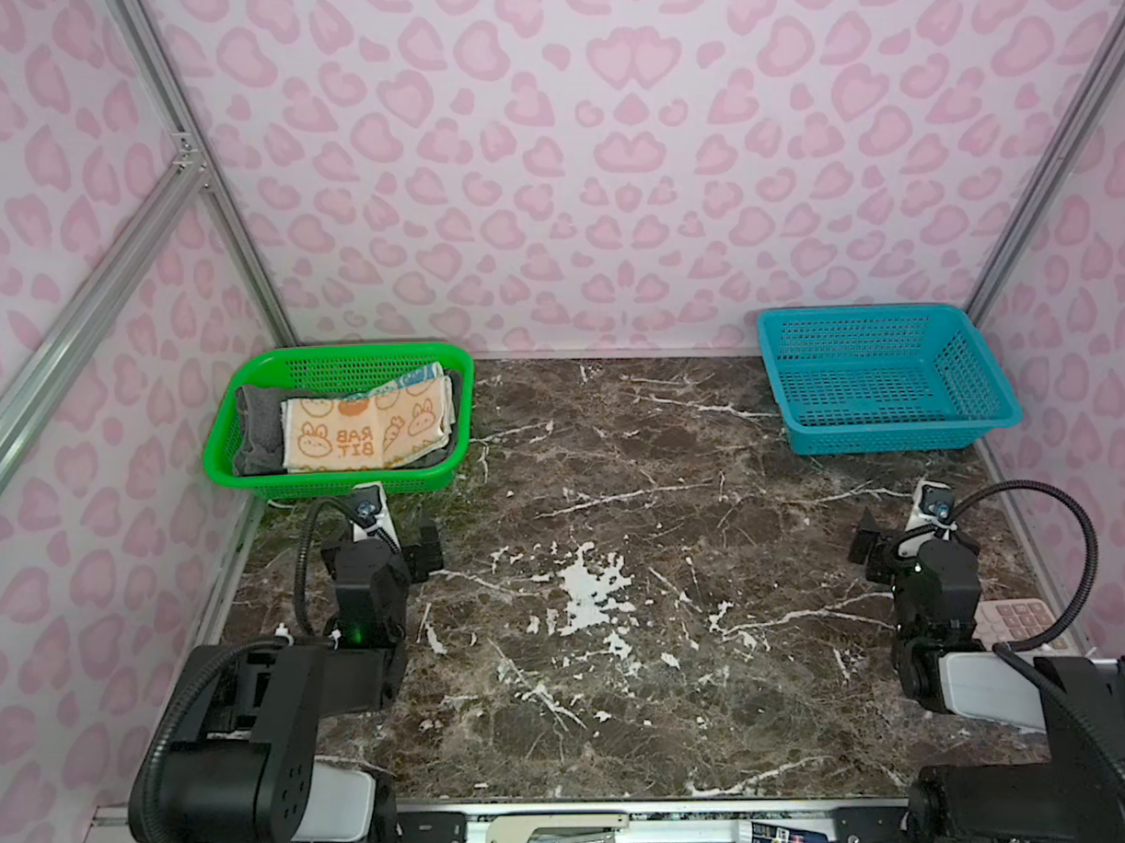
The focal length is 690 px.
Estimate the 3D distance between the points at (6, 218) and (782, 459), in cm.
100.0
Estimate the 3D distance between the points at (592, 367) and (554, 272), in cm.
18.2
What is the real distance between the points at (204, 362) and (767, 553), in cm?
86.1
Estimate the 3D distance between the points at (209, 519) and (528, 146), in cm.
71.9
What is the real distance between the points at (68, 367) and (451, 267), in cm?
55.6
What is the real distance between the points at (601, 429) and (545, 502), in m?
0.165
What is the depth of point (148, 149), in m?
0.881
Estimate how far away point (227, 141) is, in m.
0.954
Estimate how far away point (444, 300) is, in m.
1.173
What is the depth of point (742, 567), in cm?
96.7
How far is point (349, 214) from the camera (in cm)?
104.6
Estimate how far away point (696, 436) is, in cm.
111.5
